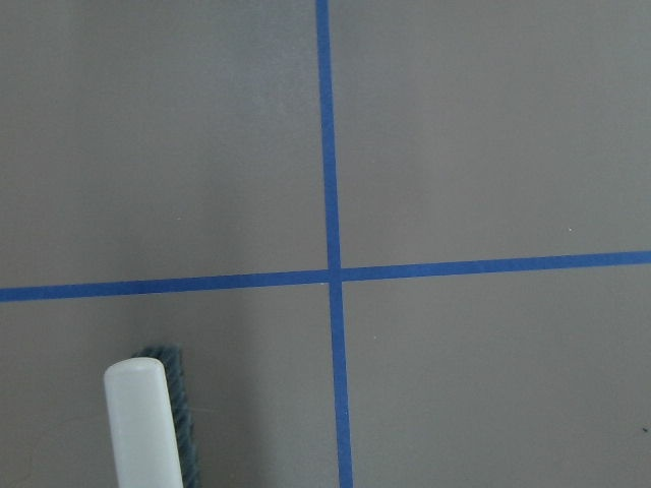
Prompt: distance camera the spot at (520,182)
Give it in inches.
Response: 14.3 inches

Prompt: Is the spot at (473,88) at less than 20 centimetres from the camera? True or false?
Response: false

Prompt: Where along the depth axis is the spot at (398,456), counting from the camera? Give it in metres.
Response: 0.349 metres

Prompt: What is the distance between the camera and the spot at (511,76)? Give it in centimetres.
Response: 36.7 centimetres

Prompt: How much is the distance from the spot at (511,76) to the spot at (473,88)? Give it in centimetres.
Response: 3.2 centimetres

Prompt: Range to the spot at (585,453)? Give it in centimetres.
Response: 35.5 centimetres

